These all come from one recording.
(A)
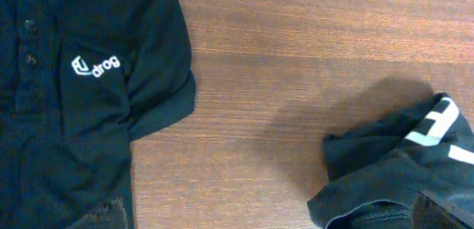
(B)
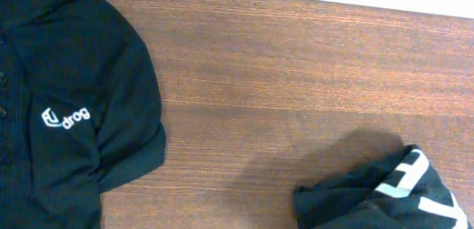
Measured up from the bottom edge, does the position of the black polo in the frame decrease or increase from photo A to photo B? decrease
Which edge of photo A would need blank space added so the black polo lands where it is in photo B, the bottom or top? top
